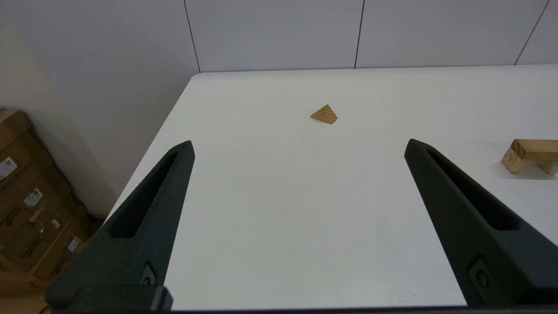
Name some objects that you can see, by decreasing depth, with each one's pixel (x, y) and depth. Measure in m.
- brown cardboard box: [72, 239]; 1.133 m
- brown cardboard box: [37, 193]; 0.957 m
- brown cardboard box: [19, 154]; 0.881 m
- brown cardboard box: [13, 124]; 0.856 m
- wooden triangle block: [325, 114]; 0.550 m
- wooden bridge block: [522, 153]; 0.393 m

